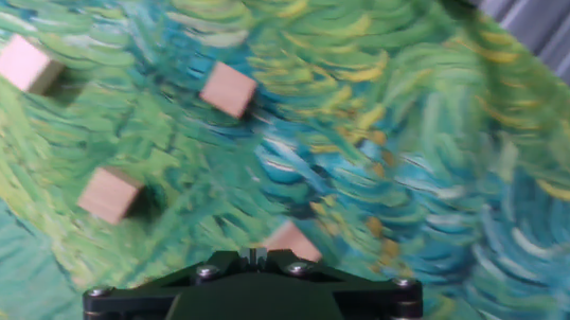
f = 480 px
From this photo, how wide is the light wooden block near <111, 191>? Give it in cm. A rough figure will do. 3 centimetres
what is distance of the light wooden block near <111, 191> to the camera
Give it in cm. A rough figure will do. 33 centimetres
